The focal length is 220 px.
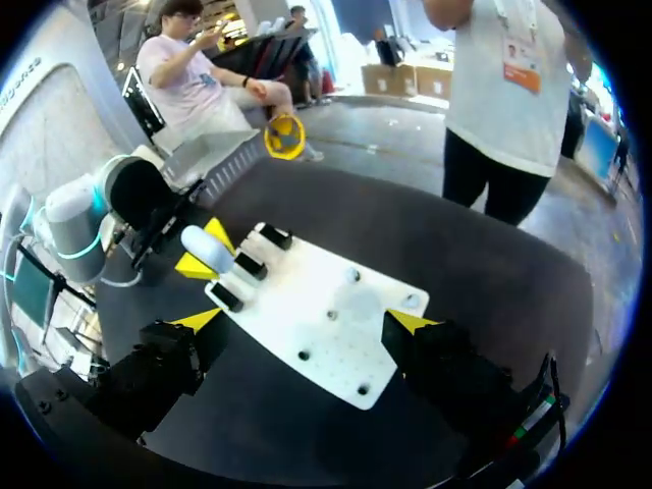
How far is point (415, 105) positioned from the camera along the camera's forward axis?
2.066 m

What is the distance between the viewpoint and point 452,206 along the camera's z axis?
0.307 m

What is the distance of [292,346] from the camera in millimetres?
239

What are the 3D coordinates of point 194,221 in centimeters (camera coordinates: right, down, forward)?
(-13.4, -1.8, 21.6)

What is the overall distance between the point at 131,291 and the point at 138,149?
1.457m

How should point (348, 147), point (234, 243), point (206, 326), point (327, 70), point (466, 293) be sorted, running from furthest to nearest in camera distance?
point (327, 70) > point (348, 147) > point (234, 243) > point (466, 293) > point (206, 326)

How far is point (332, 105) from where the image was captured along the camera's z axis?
256.0 cm

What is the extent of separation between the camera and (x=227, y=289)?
0.933 ft

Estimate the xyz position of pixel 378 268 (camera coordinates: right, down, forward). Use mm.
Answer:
(88, 41, 281)

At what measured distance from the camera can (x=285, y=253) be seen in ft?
1.074

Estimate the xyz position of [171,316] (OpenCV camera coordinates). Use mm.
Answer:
(-255, 141, 309)

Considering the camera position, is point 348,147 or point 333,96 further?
point 333,96

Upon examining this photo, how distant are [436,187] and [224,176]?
4.402 ft

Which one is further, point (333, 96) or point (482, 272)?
point (333, 96)

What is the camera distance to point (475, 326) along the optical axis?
0.193 meters

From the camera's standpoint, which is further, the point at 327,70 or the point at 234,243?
the point at 327,70

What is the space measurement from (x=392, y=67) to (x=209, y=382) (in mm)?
3069

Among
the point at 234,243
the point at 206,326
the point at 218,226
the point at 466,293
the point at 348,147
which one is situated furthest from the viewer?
the point at 348,147

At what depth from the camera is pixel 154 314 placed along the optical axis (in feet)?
1.046

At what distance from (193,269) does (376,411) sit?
24.2cm

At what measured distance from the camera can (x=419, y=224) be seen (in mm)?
305

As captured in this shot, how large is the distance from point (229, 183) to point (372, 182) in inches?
13.06

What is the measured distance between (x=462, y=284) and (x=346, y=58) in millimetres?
3625
